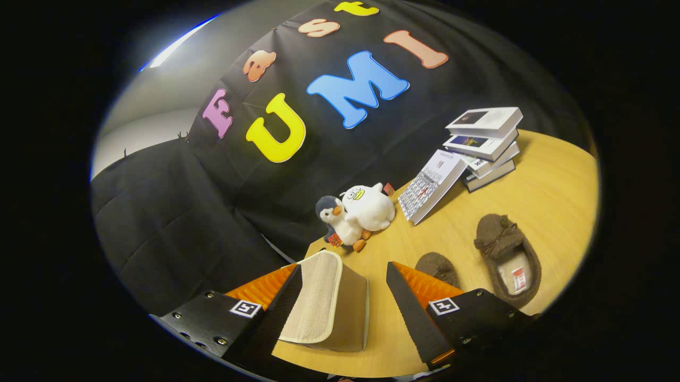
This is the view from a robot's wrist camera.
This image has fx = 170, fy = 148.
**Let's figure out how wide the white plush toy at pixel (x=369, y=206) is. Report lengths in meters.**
The real width of the white plush toy at pixel (x=369, y=206) is roughly 0.159 meters.

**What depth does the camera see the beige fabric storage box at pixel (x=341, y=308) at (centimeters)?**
The beige fabric storage box at pixel (x=341, y=308) sits 27.3 centimeters from the camera.

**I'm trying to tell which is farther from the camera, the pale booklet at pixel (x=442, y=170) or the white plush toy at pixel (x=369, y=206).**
In this photo, of the pale booklet at pixel (x=442, y=170) and the white plush toy at pixel (x=369, y=206), the more distant one is the white plush toy.

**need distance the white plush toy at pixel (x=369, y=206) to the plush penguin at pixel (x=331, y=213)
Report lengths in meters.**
The distance of the white plush toy at pixel (x=369, y=206) from the plush penguin at pixel (x=331, y=213) is about 0.128 meters.

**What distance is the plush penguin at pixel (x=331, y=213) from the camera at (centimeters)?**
Measured from the camera, the plush penguin at pixel (x=331, y=213) is 57.8 centimeters away.

